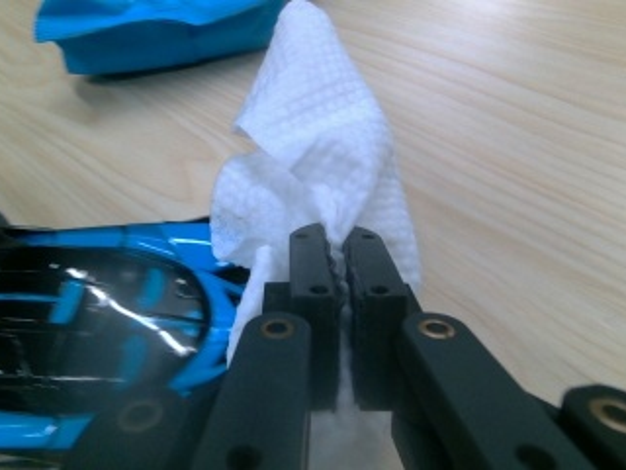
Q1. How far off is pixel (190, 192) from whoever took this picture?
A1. 164mm

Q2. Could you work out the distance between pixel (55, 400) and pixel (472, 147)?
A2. 155mm

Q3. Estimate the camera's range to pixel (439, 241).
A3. 139mm

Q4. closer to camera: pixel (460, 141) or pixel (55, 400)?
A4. pixel (55, 400)

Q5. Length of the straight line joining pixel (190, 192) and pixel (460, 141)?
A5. 107mm

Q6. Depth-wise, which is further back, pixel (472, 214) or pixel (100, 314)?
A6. pixel (472, 214)

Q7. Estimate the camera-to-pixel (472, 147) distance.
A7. 164mm

